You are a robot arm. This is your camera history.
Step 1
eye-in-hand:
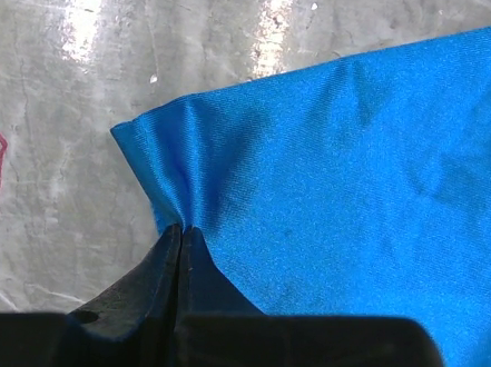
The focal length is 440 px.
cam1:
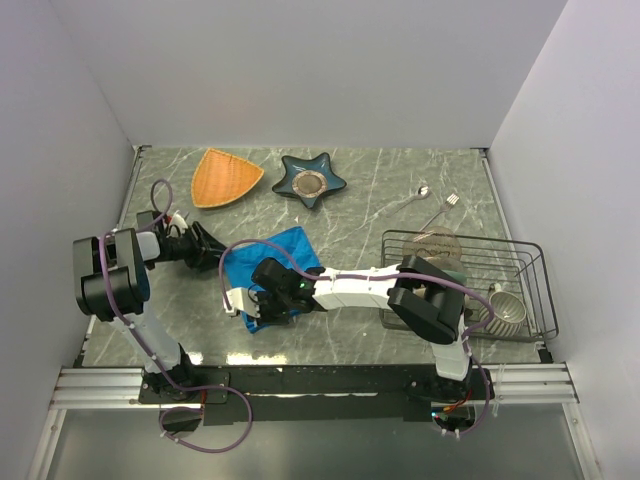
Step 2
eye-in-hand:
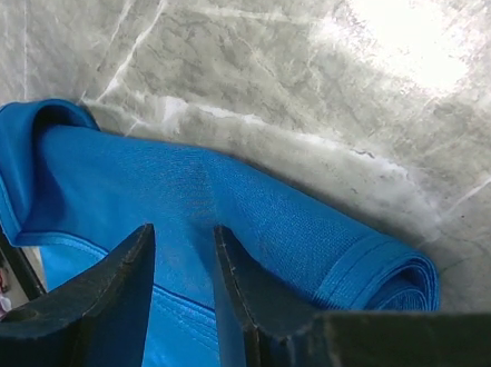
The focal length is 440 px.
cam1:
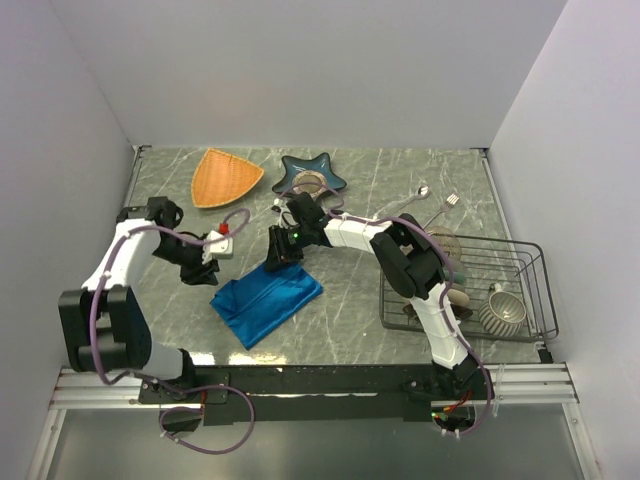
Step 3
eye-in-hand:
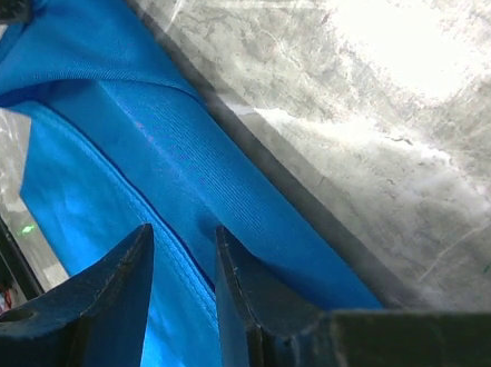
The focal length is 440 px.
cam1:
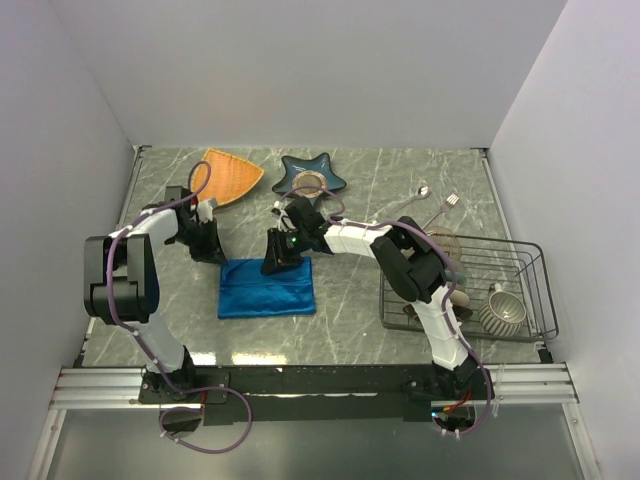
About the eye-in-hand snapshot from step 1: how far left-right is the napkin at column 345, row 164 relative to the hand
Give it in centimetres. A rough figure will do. 6 cm to the right
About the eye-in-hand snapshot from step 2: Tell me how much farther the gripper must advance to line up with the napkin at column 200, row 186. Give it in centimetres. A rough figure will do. 1 cm
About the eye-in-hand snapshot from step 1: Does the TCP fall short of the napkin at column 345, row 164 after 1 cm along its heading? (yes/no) yes
